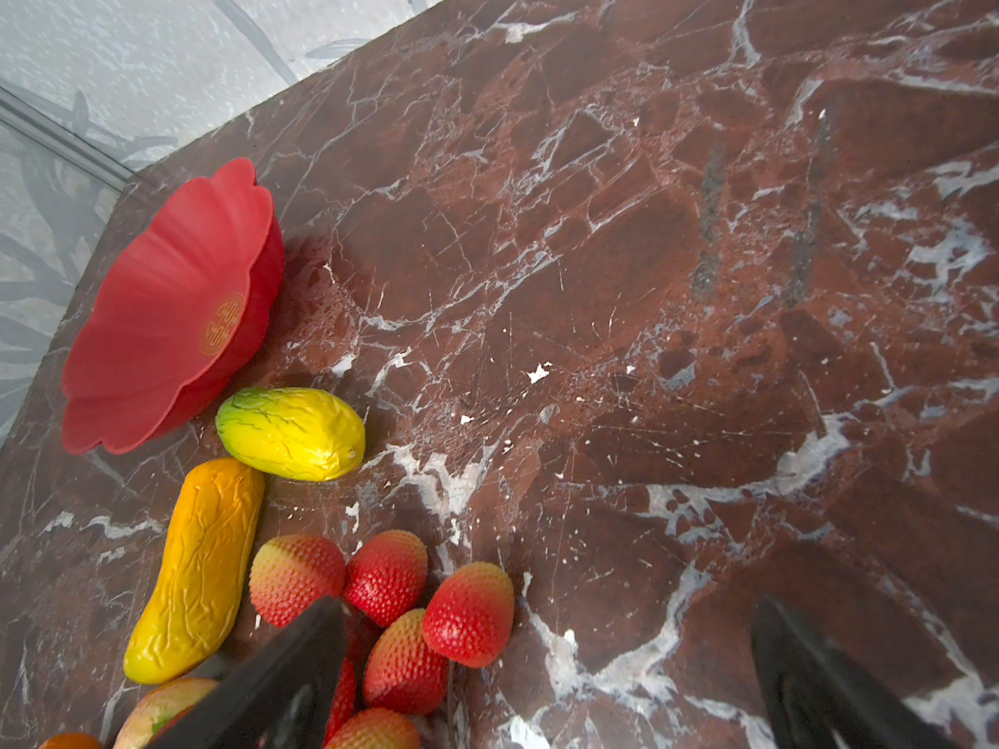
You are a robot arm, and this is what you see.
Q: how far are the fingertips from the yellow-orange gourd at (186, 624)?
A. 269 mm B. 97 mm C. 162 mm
A

